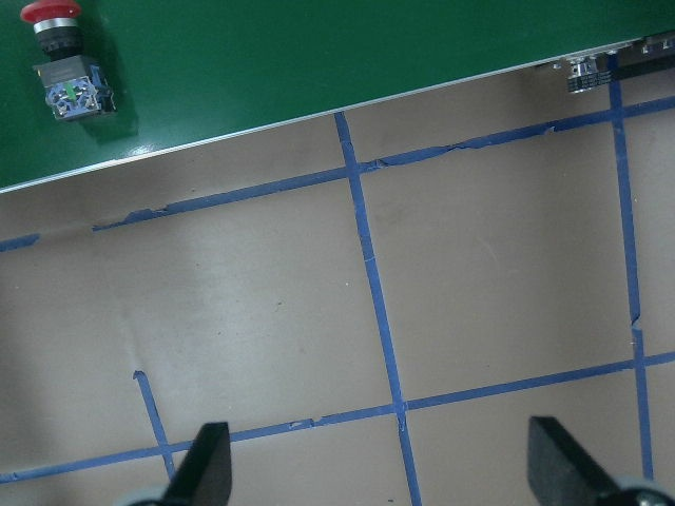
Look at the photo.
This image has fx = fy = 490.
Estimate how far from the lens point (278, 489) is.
512 millimetres
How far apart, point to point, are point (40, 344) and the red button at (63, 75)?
274 millimetres
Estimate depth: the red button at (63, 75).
349 millimetres
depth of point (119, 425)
500 millimetres
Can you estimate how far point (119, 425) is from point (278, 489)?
177 millimetres
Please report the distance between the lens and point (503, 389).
485 millimetres
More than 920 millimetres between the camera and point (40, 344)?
Nope
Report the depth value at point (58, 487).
517 millimetres
